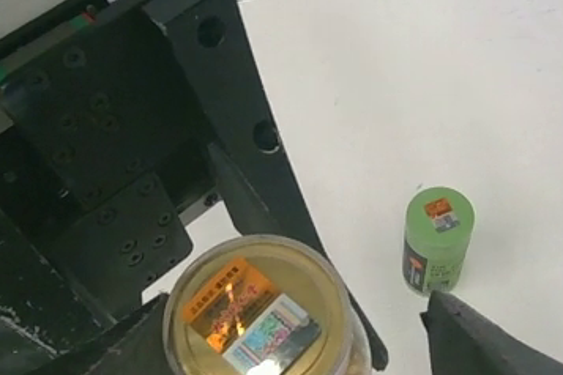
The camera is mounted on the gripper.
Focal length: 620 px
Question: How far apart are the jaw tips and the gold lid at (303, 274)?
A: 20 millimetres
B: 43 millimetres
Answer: A

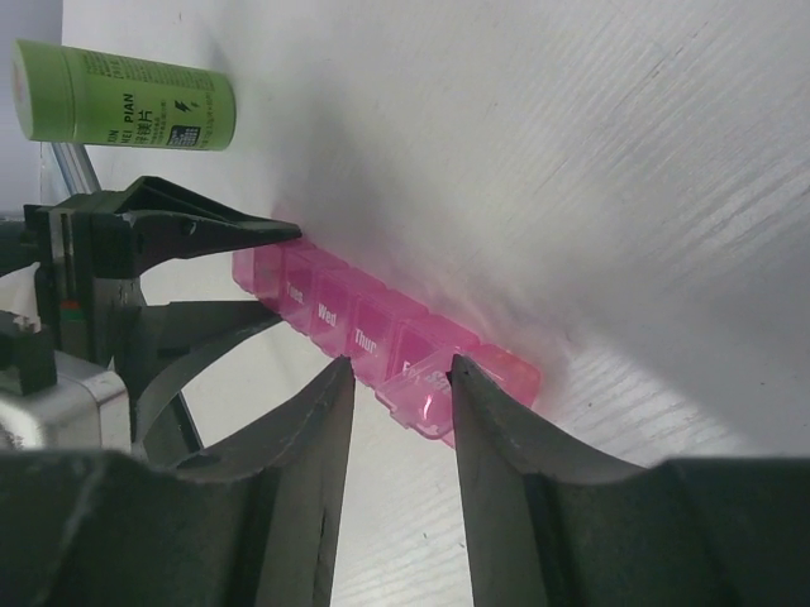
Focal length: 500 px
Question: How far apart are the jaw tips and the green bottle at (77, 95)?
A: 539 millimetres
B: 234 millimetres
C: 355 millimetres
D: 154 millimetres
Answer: B

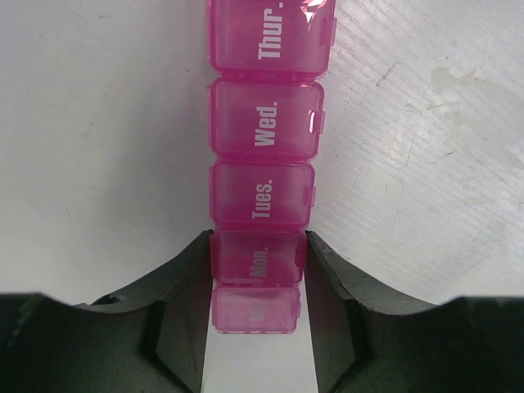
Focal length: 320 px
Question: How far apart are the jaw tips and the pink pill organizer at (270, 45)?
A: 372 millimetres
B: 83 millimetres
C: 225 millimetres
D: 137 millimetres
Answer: B

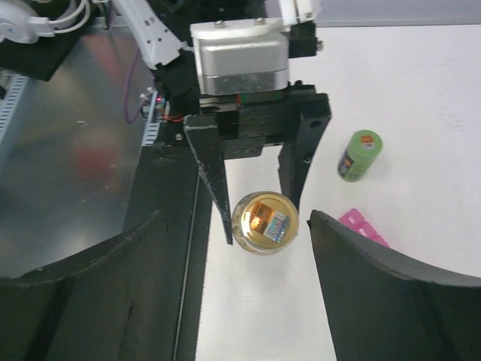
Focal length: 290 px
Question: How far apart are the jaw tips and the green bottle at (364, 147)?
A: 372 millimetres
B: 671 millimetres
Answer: A

